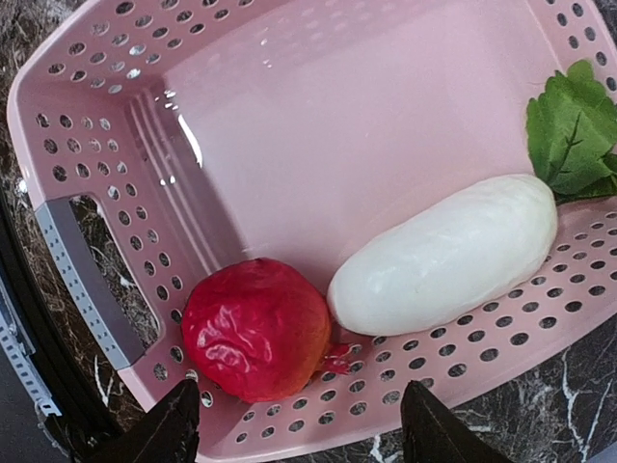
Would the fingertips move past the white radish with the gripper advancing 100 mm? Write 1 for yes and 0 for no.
1
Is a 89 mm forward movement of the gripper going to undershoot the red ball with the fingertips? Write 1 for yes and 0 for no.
0
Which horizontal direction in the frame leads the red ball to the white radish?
Right.
